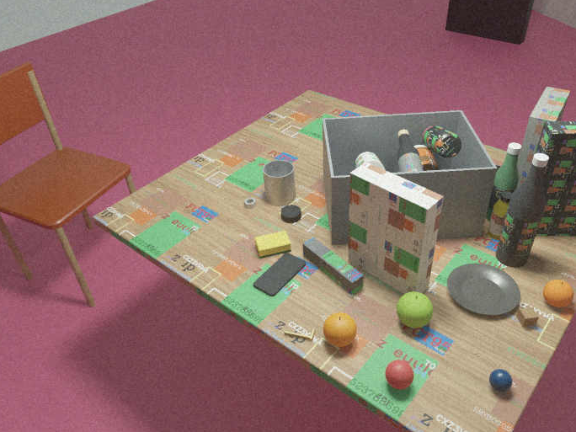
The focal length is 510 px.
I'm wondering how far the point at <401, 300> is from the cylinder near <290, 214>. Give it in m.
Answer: 0.44
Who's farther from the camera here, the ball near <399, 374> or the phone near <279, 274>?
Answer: phone
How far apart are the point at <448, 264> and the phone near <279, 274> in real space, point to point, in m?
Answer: 0.43
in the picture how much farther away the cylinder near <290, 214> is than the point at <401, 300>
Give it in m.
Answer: 0.32
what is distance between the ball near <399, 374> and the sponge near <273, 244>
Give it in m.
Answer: 0.49
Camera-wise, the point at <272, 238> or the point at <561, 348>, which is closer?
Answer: point at <272, 238>
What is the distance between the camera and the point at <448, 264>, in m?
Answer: 1.29
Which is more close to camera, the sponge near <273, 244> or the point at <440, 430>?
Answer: point at <440, 430>
